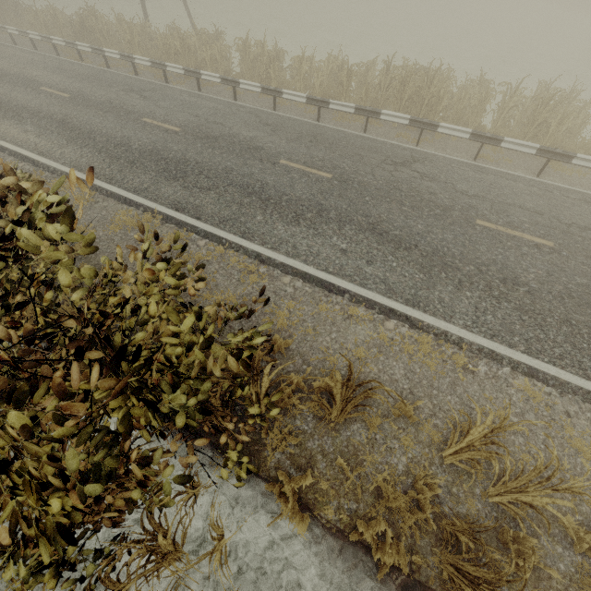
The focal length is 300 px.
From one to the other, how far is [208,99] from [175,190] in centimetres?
711

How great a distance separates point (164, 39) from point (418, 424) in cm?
1931

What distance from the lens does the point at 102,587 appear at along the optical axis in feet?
12.1

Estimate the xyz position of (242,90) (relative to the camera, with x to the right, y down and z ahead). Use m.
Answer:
(-2.53, -9.79, 14.08)

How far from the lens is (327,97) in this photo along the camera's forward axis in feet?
42.5

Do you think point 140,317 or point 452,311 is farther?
point 452,311

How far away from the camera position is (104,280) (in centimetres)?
301

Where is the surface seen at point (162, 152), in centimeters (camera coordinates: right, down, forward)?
(-419, -451, 934)

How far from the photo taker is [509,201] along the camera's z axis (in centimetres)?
827

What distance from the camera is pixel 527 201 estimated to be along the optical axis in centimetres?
833

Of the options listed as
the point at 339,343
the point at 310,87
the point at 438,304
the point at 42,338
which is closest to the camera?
the point at 42,338

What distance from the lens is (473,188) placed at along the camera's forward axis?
8.65m

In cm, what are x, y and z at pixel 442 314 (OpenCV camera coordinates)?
(290, 37, 581)

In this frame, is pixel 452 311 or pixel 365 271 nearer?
pixel 452 311

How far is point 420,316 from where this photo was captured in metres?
5.79

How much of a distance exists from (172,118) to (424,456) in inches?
508

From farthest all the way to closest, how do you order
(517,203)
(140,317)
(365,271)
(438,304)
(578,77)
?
(578,77) → (517,203) → (365,271) → (438,304) → (140,317)

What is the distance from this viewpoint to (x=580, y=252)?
696 cm

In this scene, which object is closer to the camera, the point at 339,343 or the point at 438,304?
the point at 339,343

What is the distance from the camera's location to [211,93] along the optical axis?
533 inches

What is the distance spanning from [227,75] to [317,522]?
18.6 m

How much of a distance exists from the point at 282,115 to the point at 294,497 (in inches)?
497
